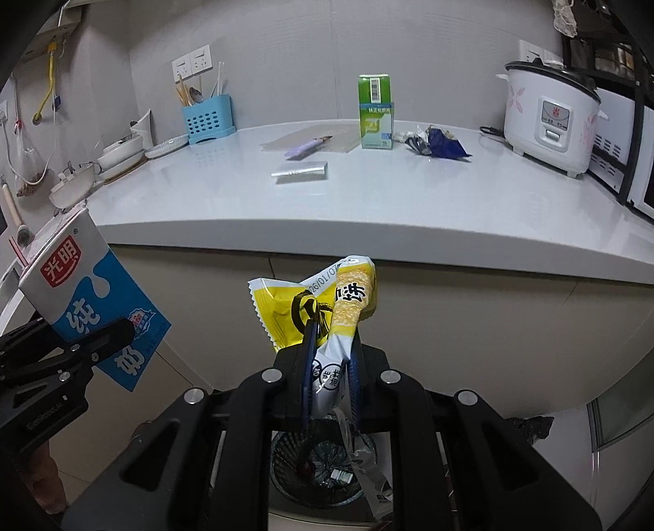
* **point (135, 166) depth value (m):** 0.572
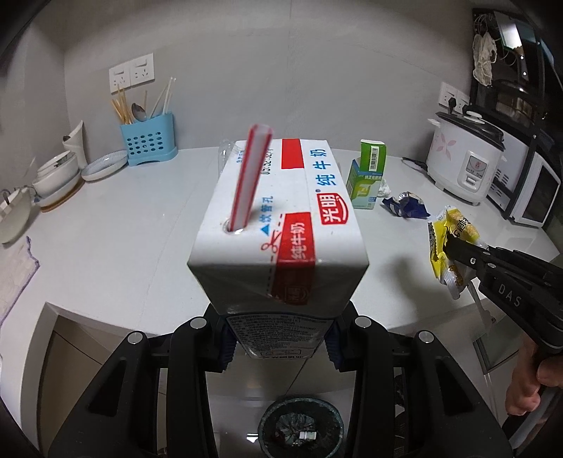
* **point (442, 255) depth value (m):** 0.150
